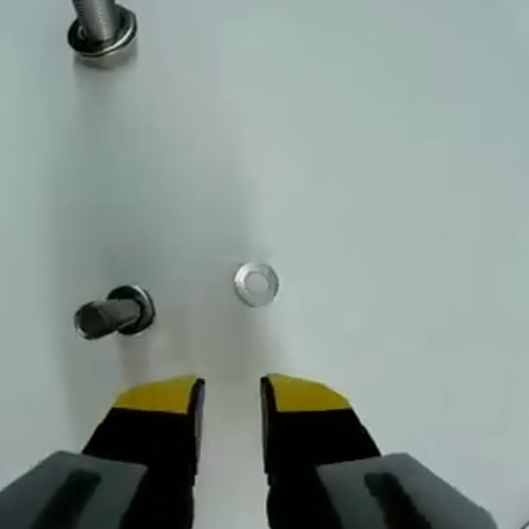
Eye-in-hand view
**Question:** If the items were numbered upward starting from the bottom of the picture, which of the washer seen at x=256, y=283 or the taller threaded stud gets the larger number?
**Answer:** The taller threaded stud

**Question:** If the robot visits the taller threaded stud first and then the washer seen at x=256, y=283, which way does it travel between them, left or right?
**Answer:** Right

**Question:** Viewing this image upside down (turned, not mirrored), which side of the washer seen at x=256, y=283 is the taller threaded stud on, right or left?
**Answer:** Right

